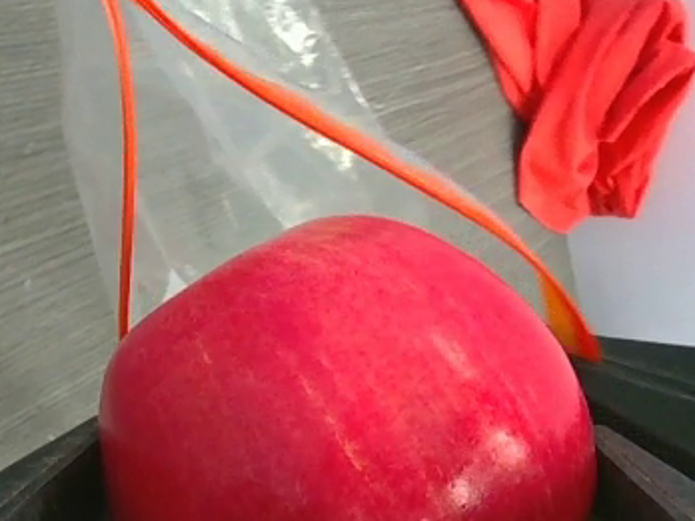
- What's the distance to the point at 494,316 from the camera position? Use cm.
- 11.3 centimetres or so.
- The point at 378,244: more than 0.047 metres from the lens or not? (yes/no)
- yes
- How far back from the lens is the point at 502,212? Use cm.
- Roughly 58.3 centimetres from the viewpoint.
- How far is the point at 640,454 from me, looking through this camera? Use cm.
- Its depth is about 12.2 centimetres.
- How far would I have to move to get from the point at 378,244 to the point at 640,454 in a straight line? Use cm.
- Looks like 5.4 centimetres.
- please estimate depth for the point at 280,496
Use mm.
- The point at 280,496 sits about 94 millimetres away.
